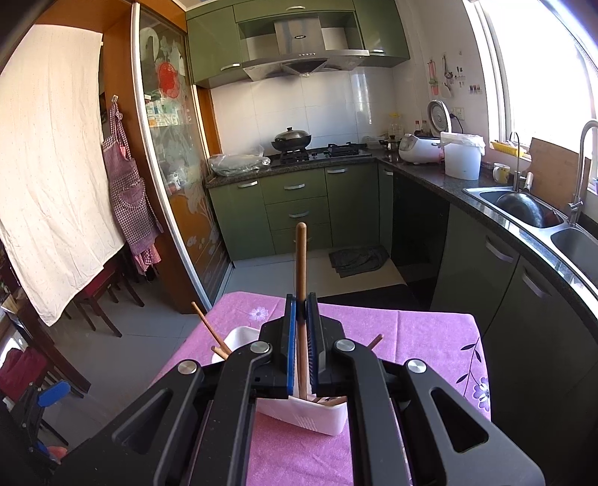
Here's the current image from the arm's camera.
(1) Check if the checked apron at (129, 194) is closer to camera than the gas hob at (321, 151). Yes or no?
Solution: yes
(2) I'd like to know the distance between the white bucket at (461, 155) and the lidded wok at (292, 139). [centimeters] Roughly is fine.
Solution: approximately 119 cm
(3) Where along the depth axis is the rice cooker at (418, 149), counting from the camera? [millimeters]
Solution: approximately 1105 mm
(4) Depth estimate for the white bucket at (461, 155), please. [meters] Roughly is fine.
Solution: approximately 0.82 m
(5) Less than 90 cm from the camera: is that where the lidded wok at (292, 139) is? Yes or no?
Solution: no
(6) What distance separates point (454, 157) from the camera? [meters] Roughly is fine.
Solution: approximately 0.86 m
